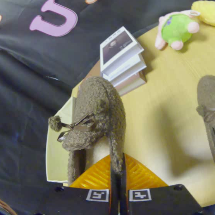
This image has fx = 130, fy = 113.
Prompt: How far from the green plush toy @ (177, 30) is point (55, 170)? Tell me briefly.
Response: Looks like 63.8cm.

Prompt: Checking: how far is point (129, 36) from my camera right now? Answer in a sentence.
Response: That's 40.5cm.

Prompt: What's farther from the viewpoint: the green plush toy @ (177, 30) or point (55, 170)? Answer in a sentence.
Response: Point (55, 170) is the farther one.

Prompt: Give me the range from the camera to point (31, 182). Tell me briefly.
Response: Maybe 56.4cm.

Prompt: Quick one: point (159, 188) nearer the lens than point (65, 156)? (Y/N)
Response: Y

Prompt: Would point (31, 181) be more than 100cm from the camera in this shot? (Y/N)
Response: N

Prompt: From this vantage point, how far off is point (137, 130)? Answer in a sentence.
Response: The depth is 35.6cm.

